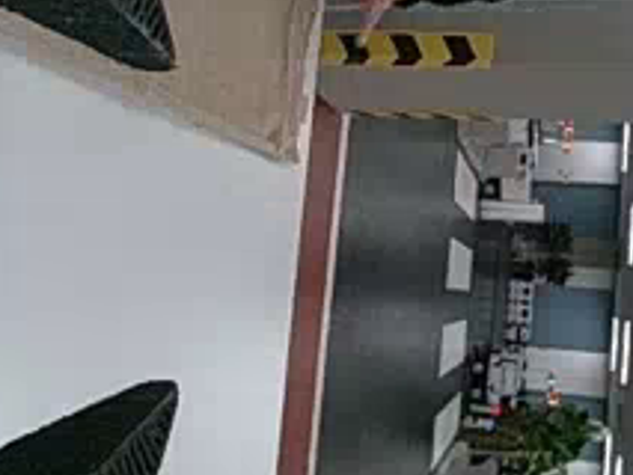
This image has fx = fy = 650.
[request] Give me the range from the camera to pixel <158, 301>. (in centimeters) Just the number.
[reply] 42.6
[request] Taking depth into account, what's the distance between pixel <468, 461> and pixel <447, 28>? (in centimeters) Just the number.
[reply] 746.3
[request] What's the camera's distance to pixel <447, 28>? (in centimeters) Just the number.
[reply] 219.9
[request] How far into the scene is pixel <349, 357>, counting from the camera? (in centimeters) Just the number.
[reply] 362.4
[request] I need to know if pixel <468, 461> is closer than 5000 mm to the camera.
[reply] no
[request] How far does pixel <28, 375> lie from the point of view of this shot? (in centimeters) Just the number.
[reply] 33.1
